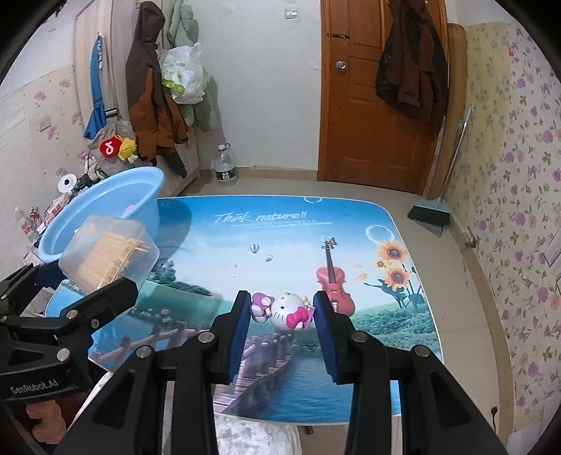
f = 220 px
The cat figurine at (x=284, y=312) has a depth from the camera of 10.6 centimetres.
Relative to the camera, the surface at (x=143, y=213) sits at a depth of 23.4 centimetres.
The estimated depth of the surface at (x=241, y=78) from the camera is 116.2 centimetres.
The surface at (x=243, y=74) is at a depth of 113.4 centimetres.
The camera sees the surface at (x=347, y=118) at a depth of 124.7 centimetres.
